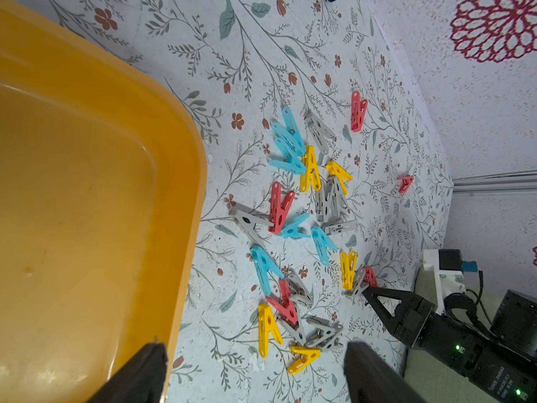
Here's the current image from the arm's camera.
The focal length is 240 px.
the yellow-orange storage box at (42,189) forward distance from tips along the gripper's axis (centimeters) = 8.9
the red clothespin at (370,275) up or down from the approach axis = down
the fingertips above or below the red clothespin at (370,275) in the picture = below
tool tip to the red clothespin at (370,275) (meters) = 0.405
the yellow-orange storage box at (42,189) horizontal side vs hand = left
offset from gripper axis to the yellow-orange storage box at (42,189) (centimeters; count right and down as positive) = -14.4, -3.1
